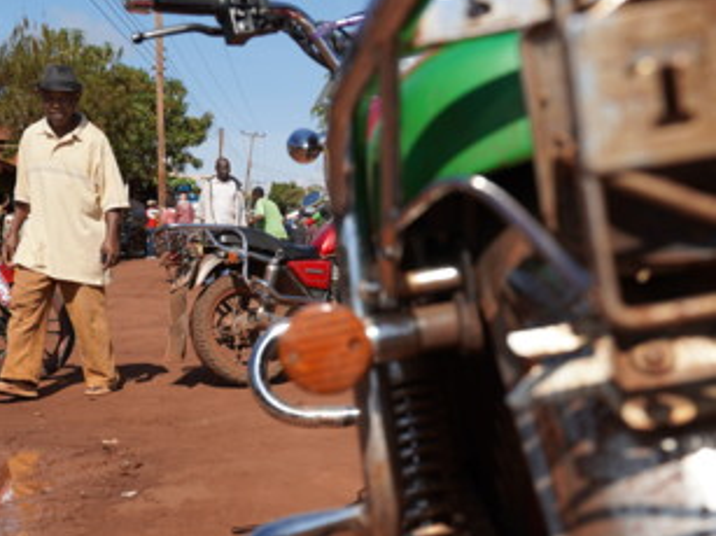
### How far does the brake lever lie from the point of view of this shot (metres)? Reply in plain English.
Roughly 1.67 metres from the viewpoint.

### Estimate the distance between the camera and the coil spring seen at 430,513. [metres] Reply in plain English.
I'd estimate 1.22 metres.

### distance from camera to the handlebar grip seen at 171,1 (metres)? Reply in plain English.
The handlebar grip seen at 171,1 sits about 1.61 metres away.

